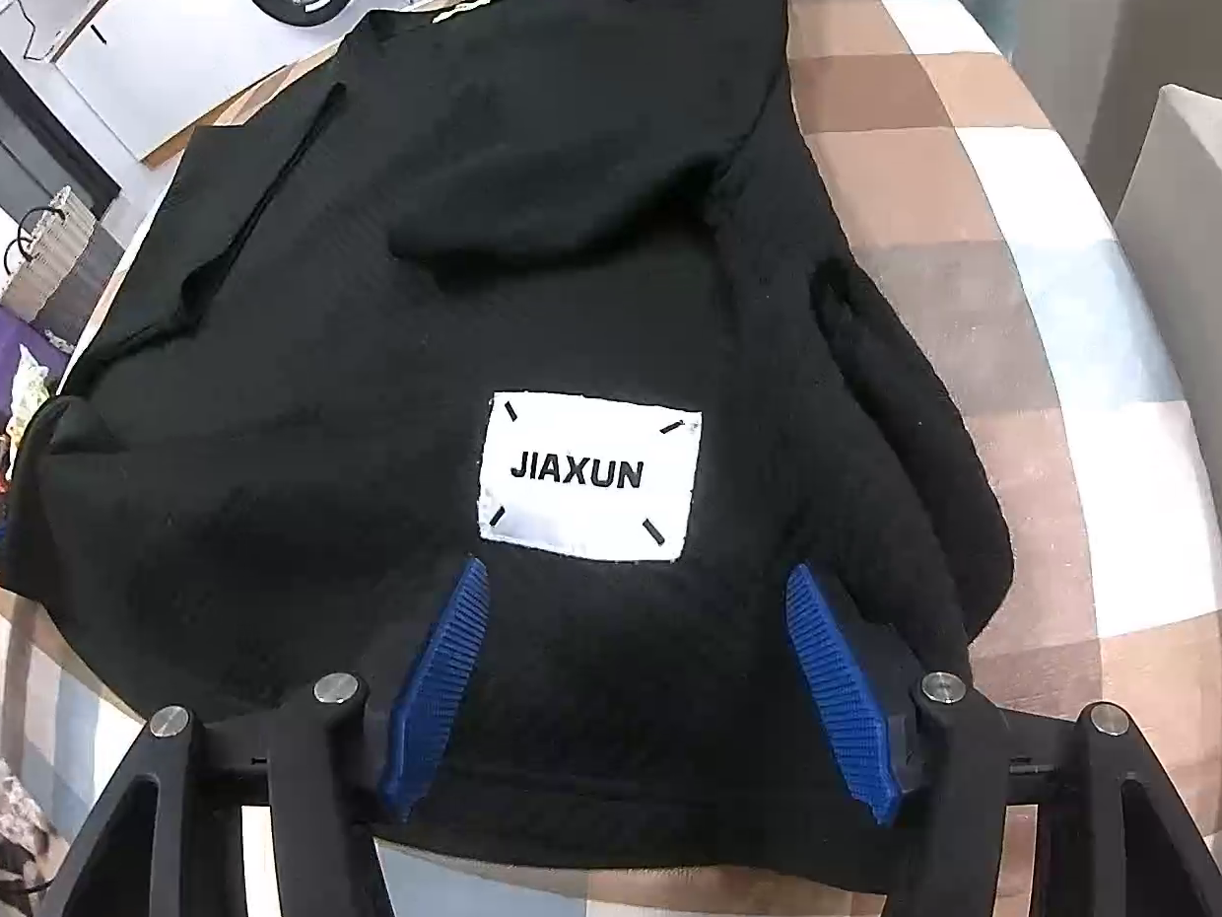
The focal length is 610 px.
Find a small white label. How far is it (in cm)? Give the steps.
Pixel: (577, 476)
Edges: (576, 556), (597, 399)
Span in pixels = sqrt((597 - 576)**2 + (556 - 399)**2) = 158 px
Actual span ~ 4.7 cm
Distance from the camera = focal length * actual span / span in pixels = 610 * 4.7 / 158 = 18.1 cm
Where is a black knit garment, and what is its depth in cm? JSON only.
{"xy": [555, 186], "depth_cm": 22.6}
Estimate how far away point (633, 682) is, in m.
0.142
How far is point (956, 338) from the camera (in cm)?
17.5
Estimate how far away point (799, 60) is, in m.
0.264
